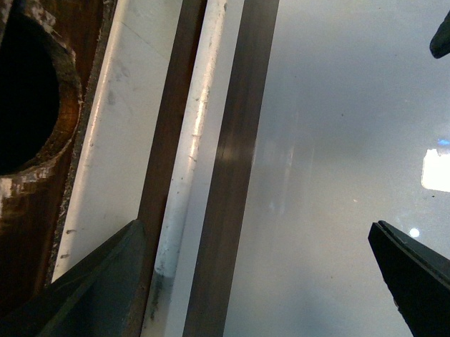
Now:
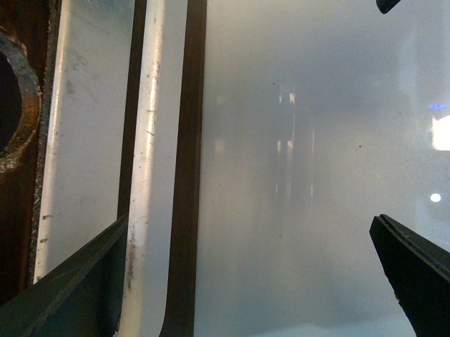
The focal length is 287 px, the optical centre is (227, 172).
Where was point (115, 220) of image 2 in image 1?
on the gripper
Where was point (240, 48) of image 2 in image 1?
[316, 61]
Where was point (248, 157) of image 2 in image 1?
[313, 182]
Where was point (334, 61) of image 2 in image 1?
[426, 94]
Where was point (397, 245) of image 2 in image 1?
on the gripper
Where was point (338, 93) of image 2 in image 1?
[427, 129]
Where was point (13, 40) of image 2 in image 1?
moved
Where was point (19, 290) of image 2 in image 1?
on the gripper
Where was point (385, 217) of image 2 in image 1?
on the gripper
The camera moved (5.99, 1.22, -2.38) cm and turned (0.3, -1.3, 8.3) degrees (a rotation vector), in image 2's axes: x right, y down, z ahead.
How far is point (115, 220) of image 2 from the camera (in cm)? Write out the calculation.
Same point in image 1: it moves with the camera, so can't triangulate
Estimated depth: about 10.5 cm
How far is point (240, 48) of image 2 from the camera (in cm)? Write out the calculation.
Same point in image 1: (316, 61)
Lens distortion: small
Corrected for the turn = (316, 61) rotated by (-0.3, 1.3, -8.3) degrees = (306, 50)
Disparity in x = 306 - 240 = 66 px
Pixels from centre = 306 - 227 = 79 px
Depth = (focal length * move right - pixels from centre * move ahead) / disparity = (287 * 5.99 - 79 * (-2.38)) / 66 = (1719.13 - (-188.02)) / 66 = 1907.15 / 66 = 28.9 cm
